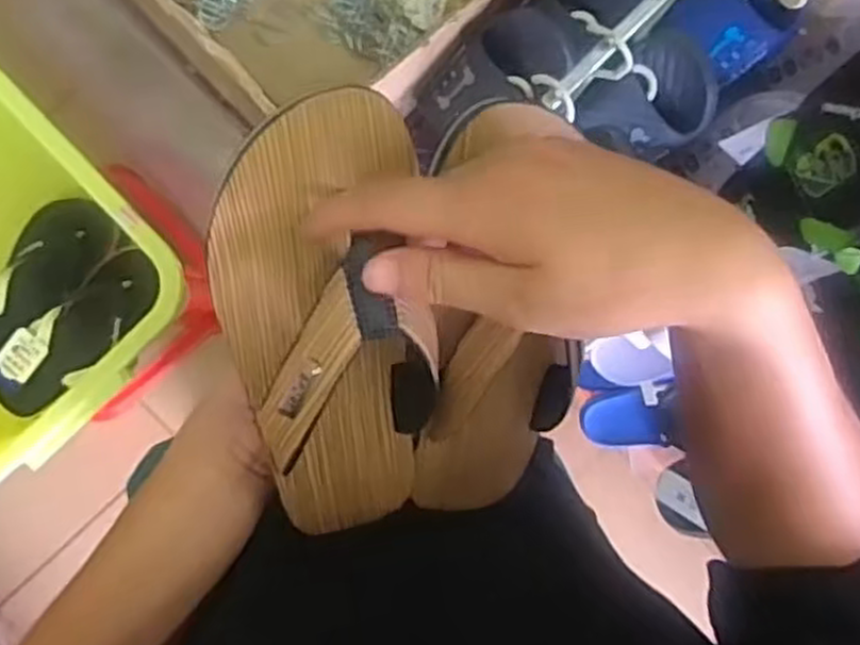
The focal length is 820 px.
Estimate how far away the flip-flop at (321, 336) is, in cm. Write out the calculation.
Edges: (304, 98), (347, 528)
Actual size ≈ 20.7 cm
Size in the image = √((347 − 304)² + (528 − 98)²) = 432 px
Distance from the camera = focal length × actual size / size in the image = 820 × 20.7 / 432 = 39.3 cm
